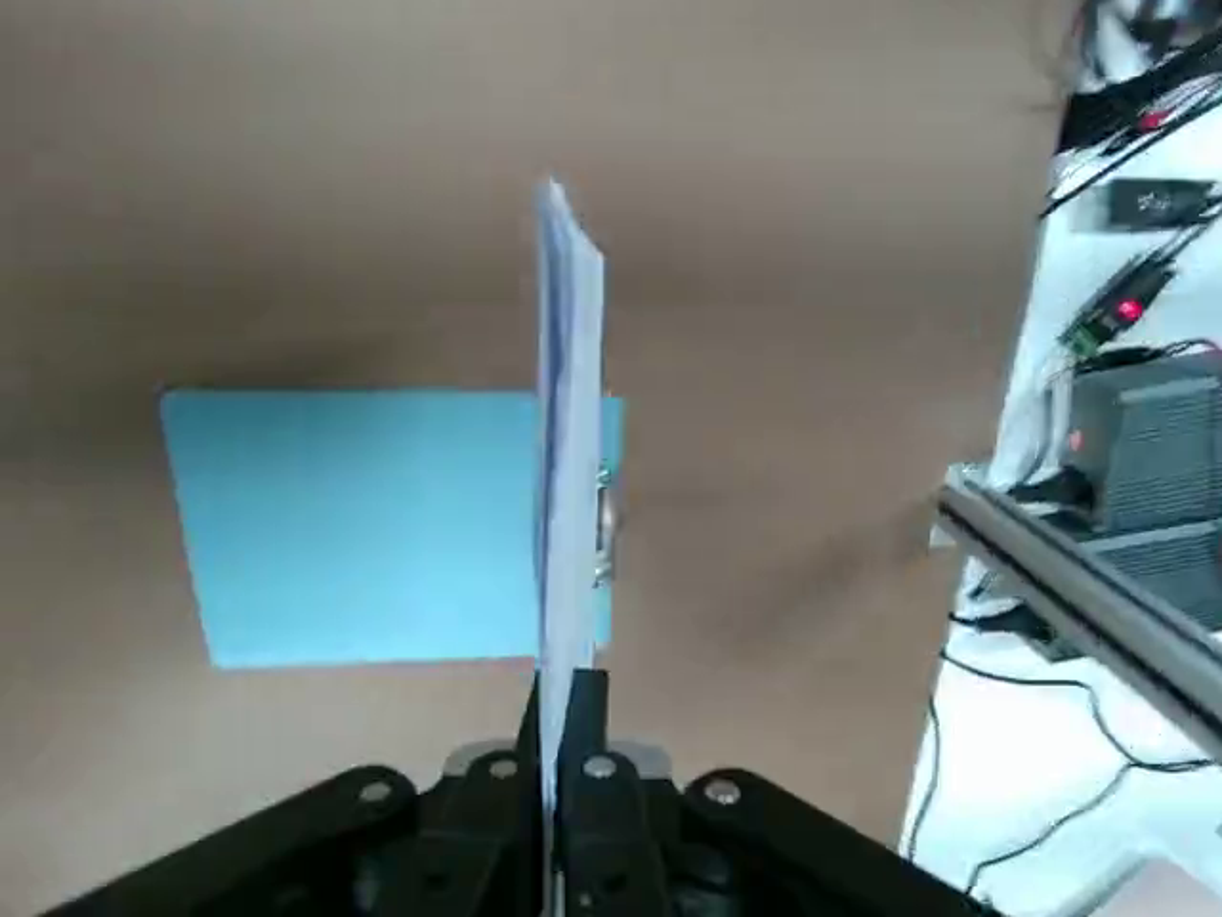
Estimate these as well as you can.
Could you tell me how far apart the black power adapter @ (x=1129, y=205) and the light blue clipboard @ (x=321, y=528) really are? 63.2 centimetres
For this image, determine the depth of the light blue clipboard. 53.5 centimetres
